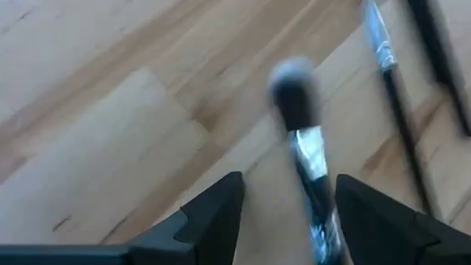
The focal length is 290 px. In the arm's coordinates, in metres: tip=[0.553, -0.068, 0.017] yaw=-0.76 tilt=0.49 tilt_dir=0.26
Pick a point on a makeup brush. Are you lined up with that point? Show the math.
Makeup brush: at (304, 165)
Spot straight below the gripper: (293, 189)
Gap right in the picture ≈ 0.002 m
Gap up in the picture ≈ 0.009 m
Picture right, in the arm's axes = (cos(yaw), sin(yaw)) = (cos(-0.76), sin(-0.76)) = (0.725, -0.689)
Picture up, in the arm's axes = (-sin(yaw), cos(yaw)) = (0.689, 0.725)
Move = gap right × picture right + gap up × picture up = 0.002 × (0.725, -0.689) + 0.009 × (0.689, 0.725) = (0.008, 0.005) m
New position = tip + move = (0.553, -0.068) + (0.008, 0.005) = (0.561, -0.063) m
Distance to move = √(0.008² + 0.005²) = 0.009 m
Lined up (within 0.02 m)? 0.009 < 0.02, so yes
